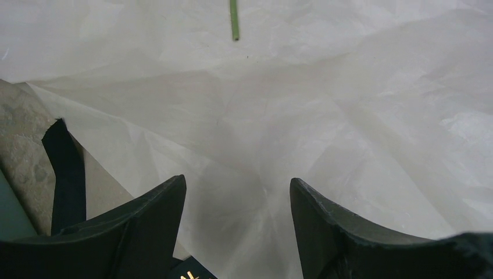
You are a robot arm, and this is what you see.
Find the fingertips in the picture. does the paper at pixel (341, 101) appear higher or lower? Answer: Higher
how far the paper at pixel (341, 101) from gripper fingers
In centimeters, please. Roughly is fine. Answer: Approx. 10 cm
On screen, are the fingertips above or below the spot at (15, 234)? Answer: Above
